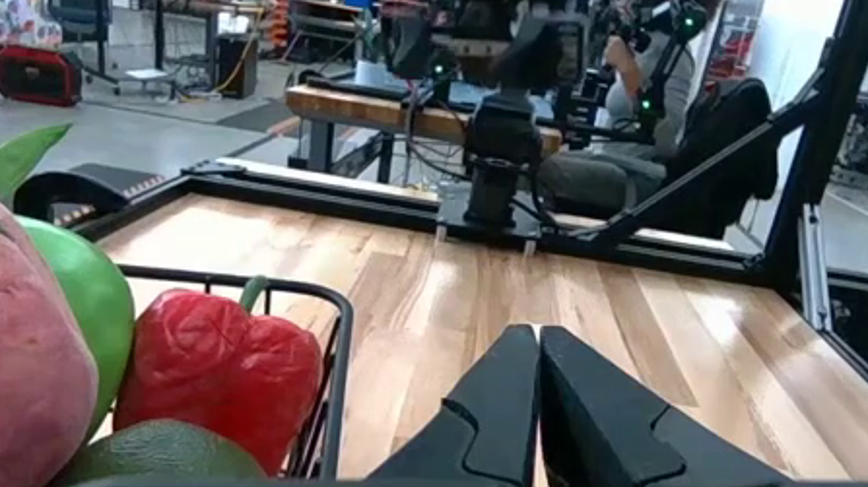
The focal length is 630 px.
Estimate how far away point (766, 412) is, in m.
0.492
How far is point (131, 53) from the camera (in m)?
5.100
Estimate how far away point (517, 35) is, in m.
0.546
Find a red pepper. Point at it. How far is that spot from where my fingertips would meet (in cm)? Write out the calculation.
Where the fingertips would meet: at (547, 357), depth ≈ 11.0 cm
Red pepper: at (224, 371), depth ≈ 19.9 cm
Forward = object depth - fingertip depth = 19.9 - 11.0 = 8.9 cm
Right of the fingertips ≈ -9.4 cm
Down from the fingertips ≈ 2.0 cm
Straight-line distance = √(forward² + right² + down²) = √(8.9² + (-9.4)² + 2.0²) = 13.1 cm
